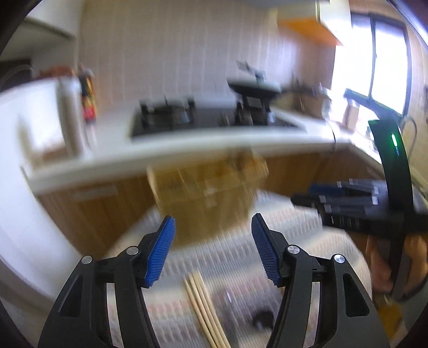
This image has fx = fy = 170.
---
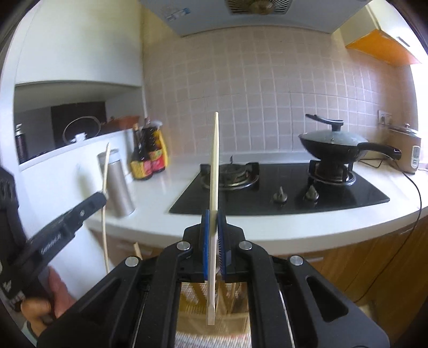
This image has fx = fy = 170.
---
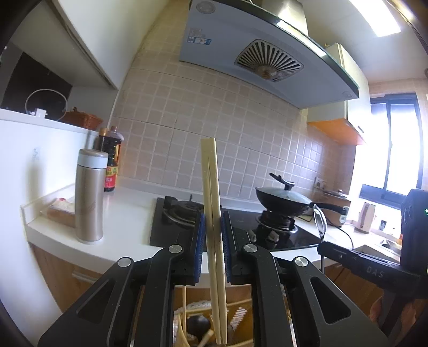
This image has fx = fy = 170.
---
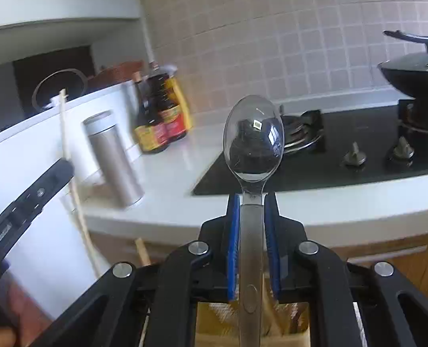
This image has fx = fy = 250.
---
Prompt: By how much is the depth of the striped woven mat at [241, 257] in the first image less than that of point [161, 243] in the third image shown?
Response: 9.4 centimetres

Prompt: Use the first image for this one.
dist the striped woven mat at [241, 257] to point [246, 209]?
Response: around 9.2 centimetres

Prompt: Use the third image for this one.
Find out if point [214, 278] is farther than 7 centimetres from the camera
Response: yes

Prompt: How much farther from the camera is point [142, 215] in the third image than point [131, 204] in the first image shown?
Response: 8.8 centimetres

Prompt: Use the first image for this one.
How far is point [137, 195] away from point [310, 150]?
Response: around 64.9 centimetres

